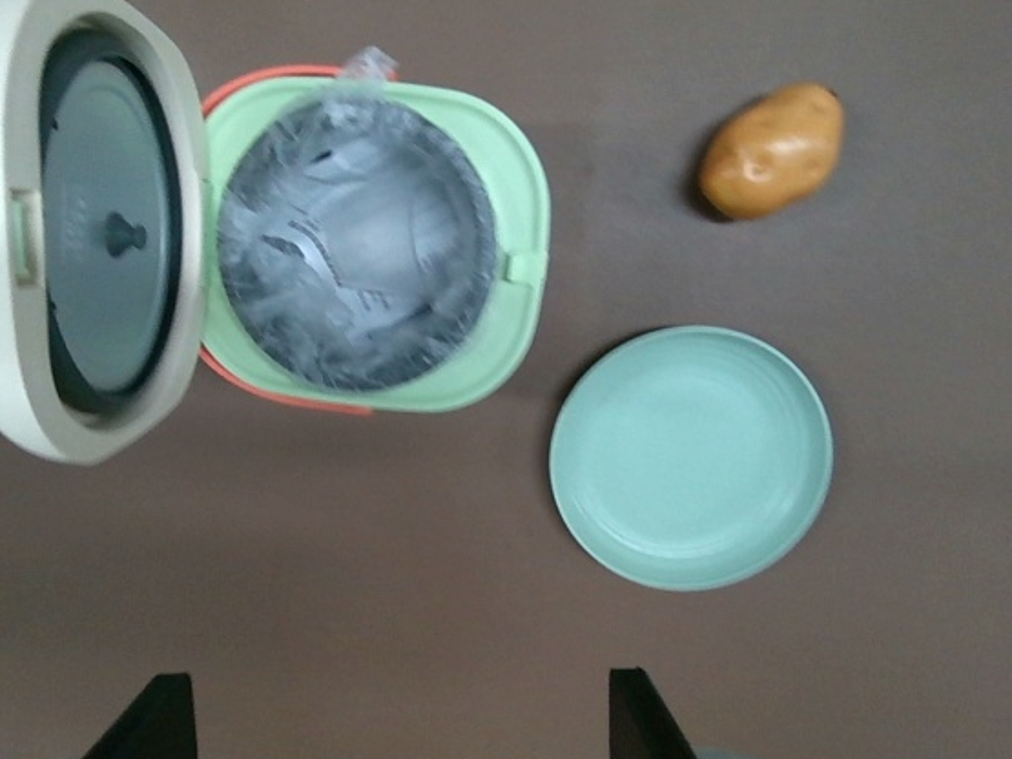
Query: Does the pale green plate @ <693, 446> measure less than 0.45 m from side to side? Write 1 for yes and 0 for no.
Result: 1
